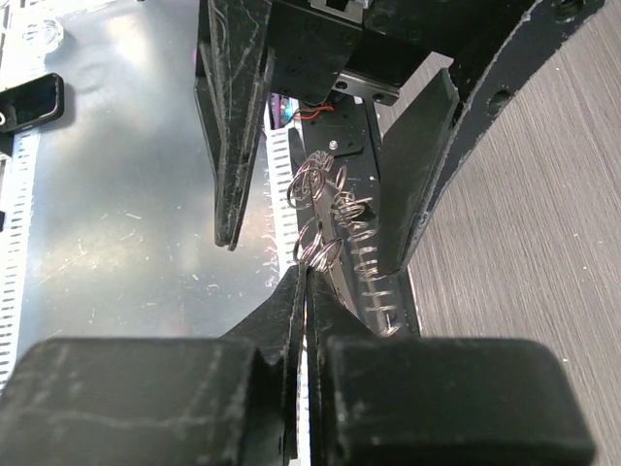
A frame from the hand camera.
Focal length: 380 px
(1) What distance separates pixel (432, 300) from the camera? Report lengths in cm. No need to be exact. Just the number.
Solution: 39
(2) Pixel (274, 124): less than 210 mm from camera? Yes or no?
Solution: No
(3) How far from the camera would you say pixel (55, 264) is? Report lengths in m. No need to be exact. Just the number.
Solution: 0.48
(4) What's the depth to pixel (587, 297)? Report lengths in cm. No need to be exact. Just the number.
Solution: 37
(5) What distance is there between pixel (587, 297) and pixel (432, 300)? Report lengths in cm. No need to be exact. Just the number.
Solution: 15
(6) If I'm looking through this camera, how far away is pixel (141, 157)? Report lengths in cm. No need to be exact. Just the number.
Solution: 50
